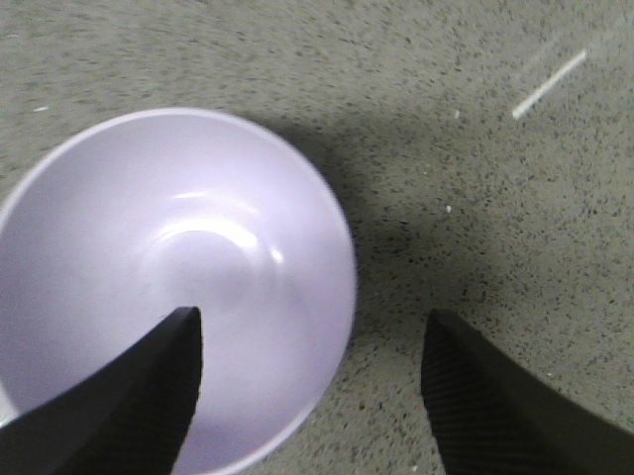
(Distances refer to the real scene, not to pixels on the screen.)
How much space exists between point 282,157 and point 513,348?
5.84 inches

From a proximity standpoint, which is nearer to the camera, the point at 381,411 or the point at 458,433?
the point at 458,433

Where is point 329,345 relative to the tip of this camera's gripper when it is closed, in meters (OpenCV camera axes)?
(0.004, 0.016, 0.063)

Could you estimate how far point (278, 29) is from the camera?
261 millimetres

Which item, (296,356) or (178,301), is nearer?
(296,356)

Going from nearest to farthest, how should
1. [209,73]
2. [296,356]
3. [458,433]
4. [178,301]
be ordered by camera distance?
[458,433], [296,356], [178,301], [209,73]

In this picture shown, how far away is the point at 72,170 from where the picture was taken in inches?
7.56

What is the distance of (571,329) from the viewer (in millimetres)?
247

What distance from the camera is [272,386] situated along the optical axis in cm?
19.7

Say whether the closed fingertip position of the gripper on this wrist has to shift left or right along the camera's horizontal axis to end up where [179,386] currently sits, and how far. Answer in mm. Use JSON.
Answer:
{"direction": "left", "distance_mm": 28}

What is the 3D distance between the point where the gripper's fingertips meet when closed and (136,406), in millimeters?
51

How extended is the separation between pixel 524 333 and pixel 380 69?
6.05 inches

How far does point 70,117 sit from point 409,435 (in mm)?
223

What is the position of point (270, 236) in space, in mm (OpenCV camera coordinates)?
(-21, 7, 224)

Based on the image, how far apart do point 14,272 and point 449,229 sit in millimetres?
192

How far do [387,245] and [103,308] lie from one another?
0.439 ft

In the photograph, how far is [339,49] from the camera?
0.262m

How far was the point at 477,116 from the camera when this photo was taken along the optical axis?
10.33 inches

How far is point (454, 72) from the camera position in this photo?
26.6 centimetres

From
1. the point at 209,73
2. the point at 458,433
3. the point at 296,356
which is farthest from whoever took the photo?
the point at 209,73

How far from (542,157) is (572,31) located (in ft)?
0.256

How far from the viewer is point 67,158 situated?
0.187 meters

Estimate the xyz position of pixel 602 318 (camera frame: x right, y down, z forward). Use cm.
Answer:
(14.3, 4.8, 24.9)

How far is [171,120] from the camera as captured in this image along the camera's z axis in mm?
193

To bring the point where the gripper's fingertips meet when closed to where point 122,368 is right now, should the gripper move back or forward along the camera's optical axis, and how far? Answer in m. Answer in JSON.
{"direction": "back", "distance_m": 0.034}

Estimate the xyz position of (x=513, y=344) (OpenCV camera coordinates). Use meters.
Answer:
(0.096, 0.060, 0.243)

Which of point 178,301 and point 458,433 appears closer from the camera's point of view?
point 458,433
